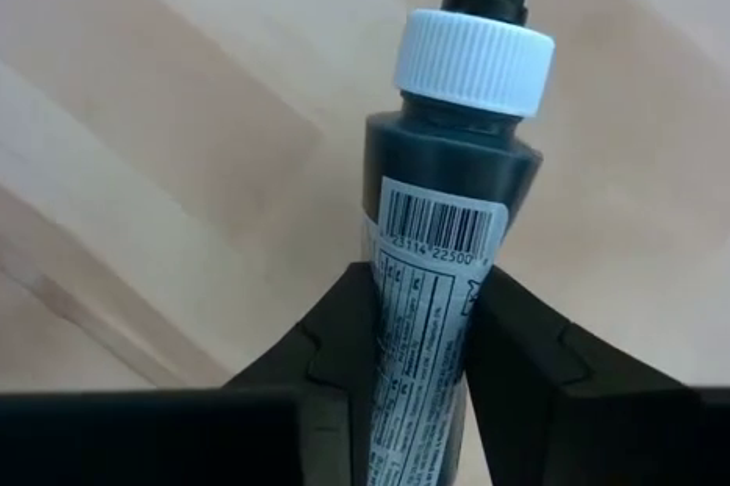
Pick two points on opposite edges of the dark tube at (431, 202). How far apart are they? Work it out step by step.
Real size ≈ 2.8 cm
Opposite edges: (363, 195), (517, 212)
Size in pixels = √((517 - 363)² + (212 - 195)²) = 155 px
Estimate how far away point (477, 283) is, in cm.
8.9
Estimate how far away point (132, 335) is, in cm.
15.9
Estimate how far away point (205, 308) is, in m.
0.157
